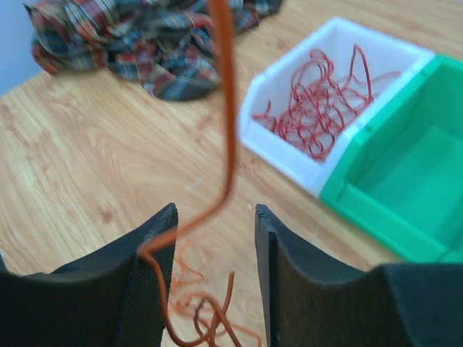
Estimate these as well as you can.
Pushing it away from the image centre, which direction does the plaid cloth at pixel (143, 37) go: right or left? left
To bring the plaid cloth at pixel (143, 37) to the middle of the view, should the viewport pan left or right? left
